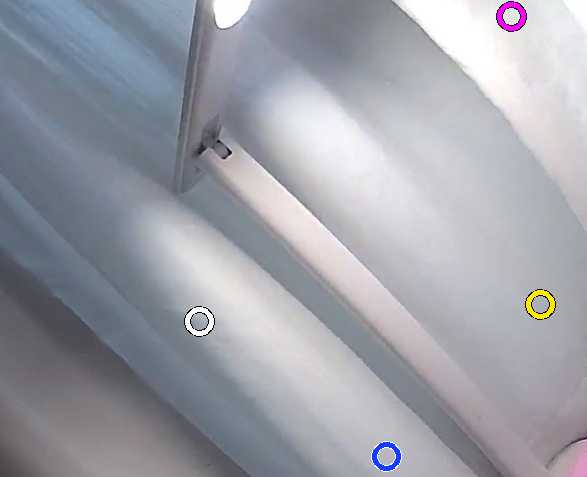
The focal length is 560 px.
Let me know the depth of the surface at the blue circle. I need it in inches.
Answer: 13
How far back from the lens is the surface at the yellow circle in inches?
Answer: 16
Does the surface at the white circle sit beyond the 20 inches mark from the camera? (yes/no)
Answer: no
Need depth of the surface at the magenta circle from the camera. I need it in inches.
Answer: 12
